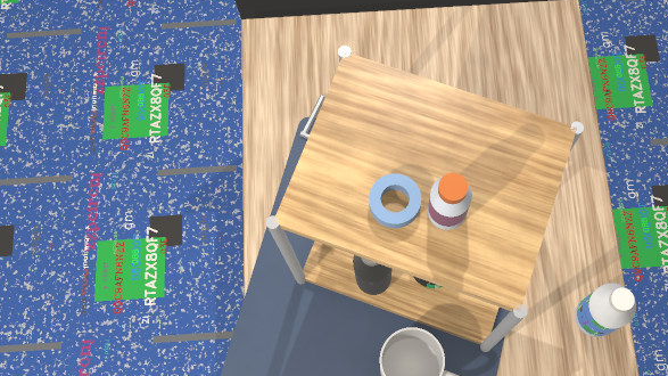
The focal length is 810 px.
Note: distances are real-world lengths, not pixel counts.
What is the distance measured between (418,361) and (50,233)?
1.09m

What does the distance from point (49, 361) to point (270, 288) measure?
2.740 feet

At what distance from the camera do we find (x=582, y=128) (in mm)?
935

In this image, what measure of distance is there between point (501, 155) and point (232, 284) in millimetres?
1054

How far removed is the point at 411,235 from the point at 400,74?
0.20 metres

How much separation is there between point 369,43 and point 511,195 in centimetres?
52.0

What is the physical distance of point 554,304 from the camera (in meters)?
1.20

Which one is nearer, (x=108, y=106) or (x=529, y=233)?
(x=529, y=233)

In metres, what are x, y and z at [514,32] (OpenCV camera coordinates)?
(0.302, -0.259, 1.340)

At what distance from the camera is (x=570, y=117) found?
1289mm

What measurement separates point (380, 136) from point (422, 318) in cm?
35.5

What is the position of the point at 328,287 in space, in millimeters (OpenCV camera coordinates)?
(-8, 148, 1213)

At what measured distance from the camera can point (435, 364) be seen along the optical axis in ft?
3.87

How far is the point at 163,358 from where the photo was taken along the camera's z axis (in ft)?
5.98

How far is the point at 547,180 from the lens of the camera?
3.013 ft

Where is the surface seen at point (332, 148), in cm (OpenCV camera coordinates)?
(-0.1, -4.6, 94.6)

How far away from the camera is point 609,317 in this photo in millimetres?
1075

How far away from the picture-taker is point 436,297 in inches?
47.05

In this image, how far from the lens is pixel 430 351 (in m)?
1.19
